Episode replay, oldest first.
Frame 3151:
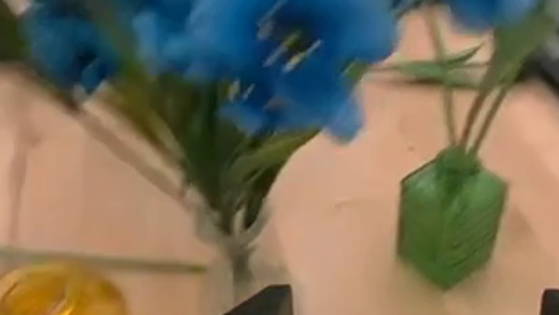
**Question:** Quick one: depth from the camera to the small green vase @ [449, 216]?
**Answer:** 0.347 m

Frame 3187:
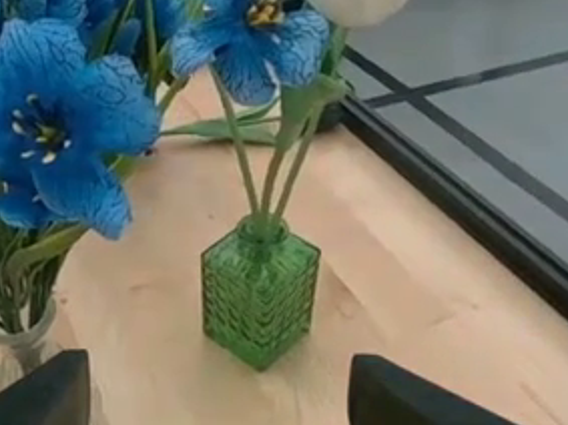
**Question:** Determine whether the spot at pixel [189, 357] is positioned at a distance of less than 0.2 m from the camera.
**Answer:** no

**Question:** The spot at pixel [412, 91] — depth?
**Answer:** 2.578 m

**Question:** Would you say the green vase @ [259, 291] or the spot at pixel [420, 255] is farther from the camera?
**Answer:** the spot at pixel [420, 255]

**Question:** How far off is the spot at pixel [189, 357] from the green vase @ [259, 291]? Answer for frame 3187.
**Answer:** 0.078 m

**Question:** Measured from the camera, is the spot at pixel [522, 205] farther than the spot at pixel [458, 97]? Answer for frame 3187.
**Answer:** no

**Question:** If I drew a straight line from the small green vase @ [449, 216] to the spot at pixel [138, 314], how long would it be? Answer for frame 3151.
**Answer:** 0.214 m

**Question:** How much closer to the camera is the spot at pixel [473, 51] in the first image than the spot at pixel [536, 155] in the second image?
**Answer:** 1.668 m

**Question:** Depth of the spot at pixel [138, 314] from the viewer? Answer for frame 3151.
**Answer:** 0.396 m

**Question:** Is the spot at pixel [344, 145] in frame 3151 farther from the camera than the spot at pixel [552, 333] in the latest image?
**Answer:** yes

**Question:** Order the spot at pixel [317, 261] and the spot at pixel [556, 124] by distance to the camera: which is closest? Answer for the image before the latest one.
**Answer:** the spot at pixel [317, 261]

